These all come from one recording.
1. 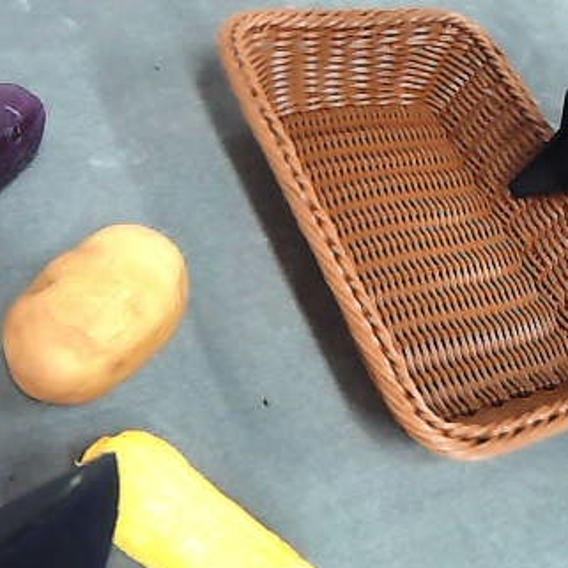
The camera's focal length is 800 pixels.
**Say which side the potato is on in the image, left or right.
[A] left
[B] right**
[A]

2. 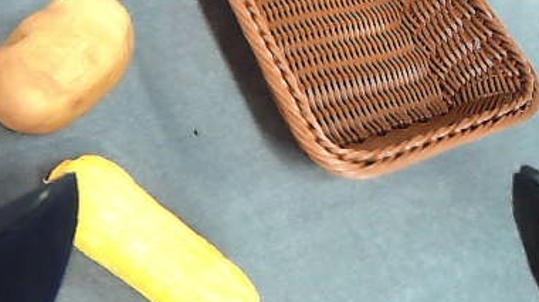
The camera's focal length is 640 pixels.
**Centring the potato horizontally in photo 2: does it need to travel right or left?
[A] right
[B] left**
[A]

